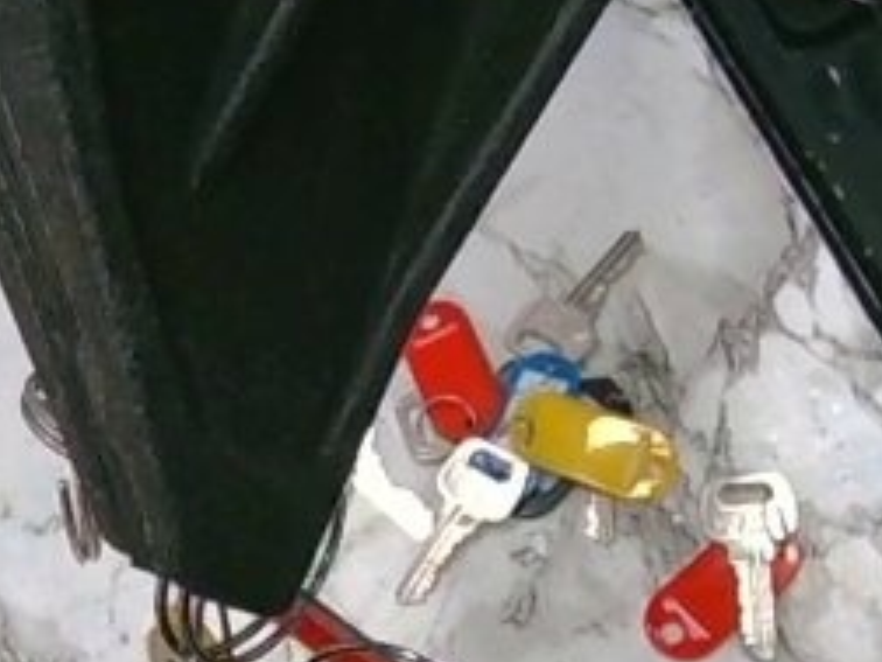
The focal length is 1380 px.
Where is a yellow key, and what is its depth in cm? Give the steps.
Location: (617, 457)
Edges: (509, 413), (676, 478)
Span in pixels = √((676 - 509)² + (478 - 413)²) = 179 px
Real span ≈ 5.0 cm
Distance = focal length × real span / span in pixels = 1380 × 5.0 / 179 = 38.5 cm
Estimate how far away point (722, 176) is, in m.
0.411
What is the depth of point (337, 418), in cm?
11.5
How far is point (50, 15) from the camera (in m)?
0.089
